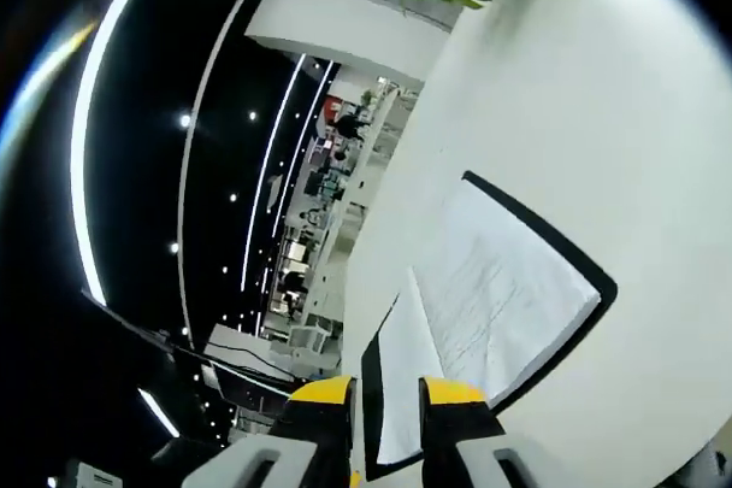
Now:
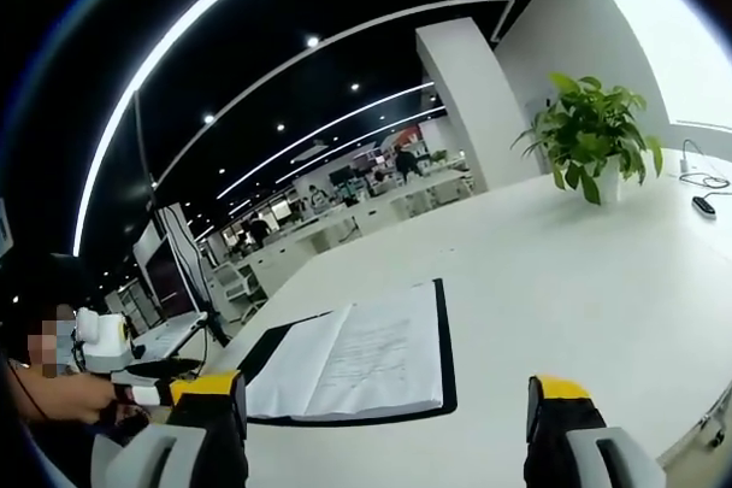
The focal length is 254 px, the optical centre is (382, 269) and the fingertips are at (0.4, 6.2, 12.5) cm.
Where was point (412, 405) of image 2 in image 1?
[569, 324]
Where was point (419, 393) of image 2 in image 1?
[564, 303]
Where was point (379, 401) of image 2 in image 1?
[528, 350]
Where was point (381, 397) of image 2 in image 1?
[523, 343]
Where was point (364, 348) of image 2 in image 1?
[461, 301]
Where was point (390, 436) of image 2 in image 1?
[571, 380]
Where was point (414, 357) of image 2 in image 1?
[521, 266]
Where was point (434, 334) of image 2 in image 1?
[516, 223]
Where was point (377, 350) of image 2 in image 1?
[476, 292]
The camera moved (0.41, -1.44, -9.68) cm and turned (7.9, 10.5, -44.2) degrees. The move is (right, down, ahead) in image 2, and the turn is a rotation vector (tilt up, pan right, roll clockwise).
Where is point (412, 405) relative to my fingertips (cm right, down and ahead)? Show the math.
Match in image 1: (569, 324)
Lens distortion: too large to triangulate
Estimated depth ≈ 24.9 cm
Right of the camera ≈ 3.3 cm
Down from the camera ≈ 14.9 cm
From the fingertips = (right, down, depth) - fingertips = (3.3, 14.9, 24.9) - (0.4, 6.2, 12.5) = (2.9, 8.7, 12.4) cm
Would closing now pinch that exact spot? no
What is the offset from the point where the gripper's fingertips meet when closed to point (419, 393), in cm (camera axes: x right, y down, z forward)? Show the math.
Match in image 1: (564, 303)
Lens distortion: too large to triangulate
Estimated depth ≈ 25.9 cm
Right of the camera ≈ 4.2 cm
Down from the camera ≈ 13.9 cm
From the fingertips = (right, down, depth) - fingertips = (4.2, 13.9, 25.9) - (0.4, 6.2, 12.5) = (3.8, 7.7, 13.4) cm
Would closing now pinch that exact spot? no
